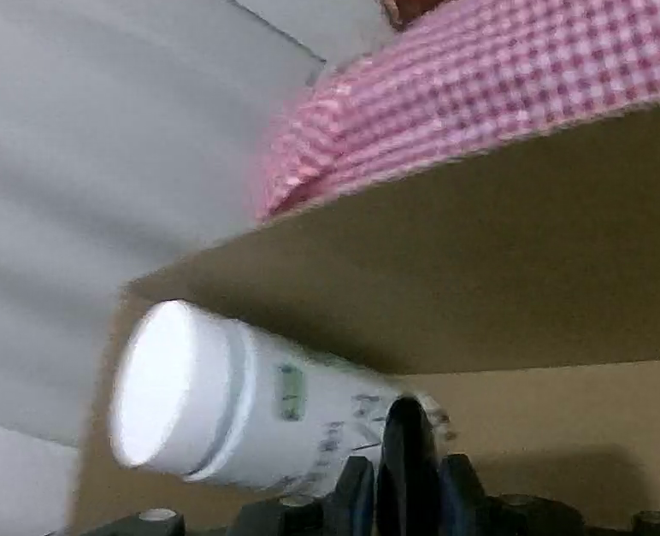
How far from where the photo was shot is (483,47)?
11.15 inches

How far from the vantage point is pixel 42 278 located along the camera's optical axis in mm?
1037

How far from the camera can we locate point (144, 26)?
120.2 cm

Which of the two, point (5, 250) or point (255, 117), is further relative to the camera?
point (255, 117)

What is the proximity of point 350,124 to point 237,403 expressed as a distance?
8.91 inches

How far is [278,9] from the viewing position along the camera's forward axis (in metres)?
1.343

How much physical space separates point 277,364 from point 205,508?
72mm

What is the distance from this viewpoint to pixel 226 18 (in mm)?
1328

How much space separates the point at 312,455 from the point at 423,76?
0.209m

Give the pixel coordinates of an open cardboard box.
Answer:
[479, 279]

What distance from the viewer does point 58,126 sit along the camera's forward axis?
107.7 cm

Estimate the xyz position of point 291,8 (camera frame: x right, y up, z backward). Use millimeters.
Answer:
(-96, 576, -1333)

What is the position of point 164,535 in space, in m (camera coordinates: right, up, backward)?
(-0.024, -0.036, -0.080)

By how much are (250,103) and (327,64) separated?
258mm

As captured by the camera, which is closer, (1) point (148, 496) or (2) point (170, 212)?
(1) point (148, 496)

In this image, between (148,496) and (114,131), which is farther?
(114,131)

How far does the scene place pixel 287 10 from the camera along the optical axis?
4.400ft

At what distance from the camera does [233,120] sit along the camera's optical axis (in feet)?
4.285

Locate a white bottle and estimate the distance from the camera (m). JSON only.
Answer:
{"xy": [222, 398], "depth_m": 0.154}
